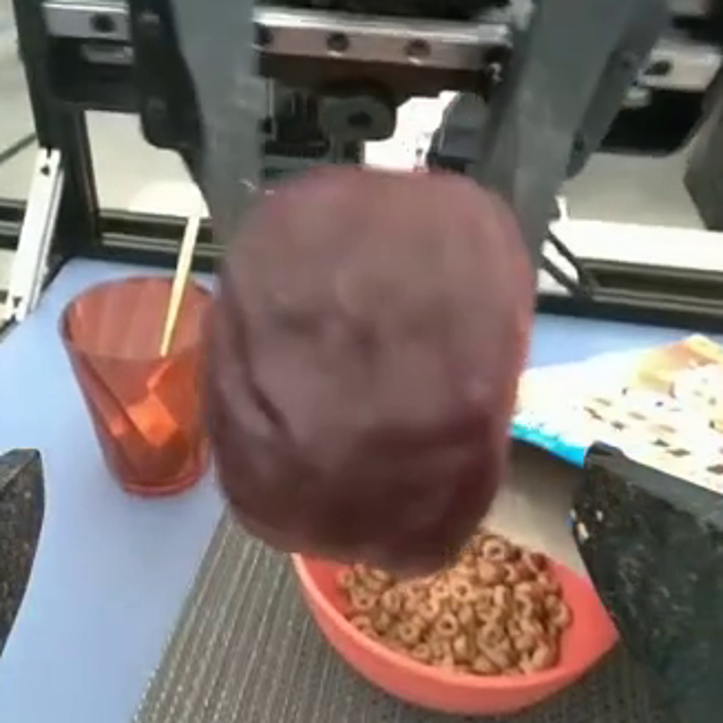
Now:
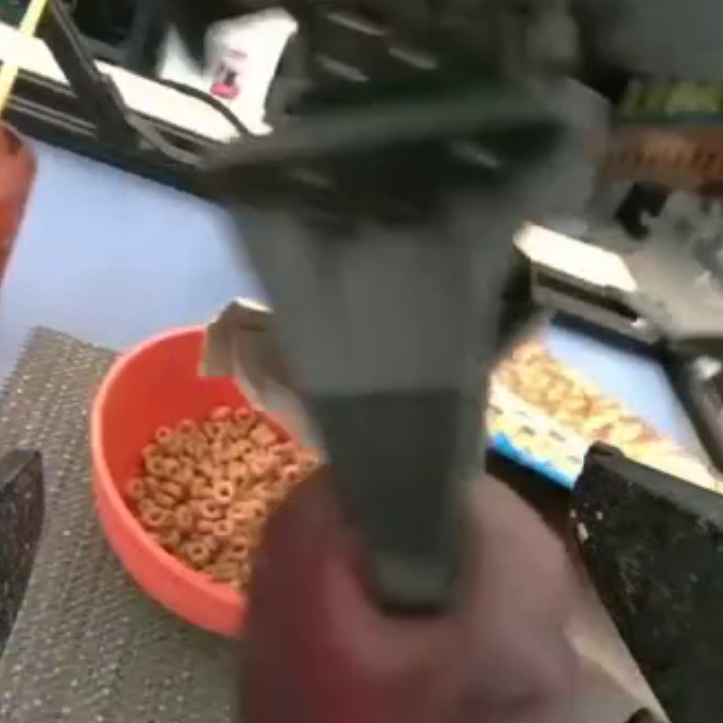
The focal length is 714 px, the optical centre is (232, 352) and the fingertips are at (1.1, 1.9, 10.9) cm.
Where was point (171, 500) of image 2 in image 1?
[379, 585]
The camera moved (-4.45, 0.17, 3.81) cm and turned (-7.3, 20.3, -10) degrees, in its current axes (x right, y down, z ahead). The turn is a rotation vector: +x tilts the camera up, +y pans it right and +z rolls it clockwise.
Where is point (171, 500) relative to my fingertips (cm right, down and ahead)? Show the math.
Match in image 1: (379, 585)
Lens distortion: small
Corrected for the turn = (379, 585) rotated by (7.3, -20.3, 10) degrees = (90, 487)
Disparity in x = 90 - 171 = -81 px
Pixels from centre = 90 - 232 = -142 px
Depth = (focal length * move right - pixels from centre * move ahead) / disparity = (714 * (-4.45) - (-142) * 3.81) / (-81) = (-3177.3 - (-541.02)) / (-81) = -2636.28 / (-81) = 32.5 cm
Right of the camera = (x - centre x) * depth / focal length = (171 - 232) * 32.5 / 714 = -2.8 cm
Down from the camera = (y - centre y) * depth / focal length = (500 - 352) * 32.5 / 714 = 6.7 cm
From the fingertips = (right, down, depth) - fingertips = (-2.8, 6.7, 32.5) - (1.1, 1.9, 10.9) = (-3.9, 4.8, 21.6) cm
Would the fingertips close on that exact spot? no
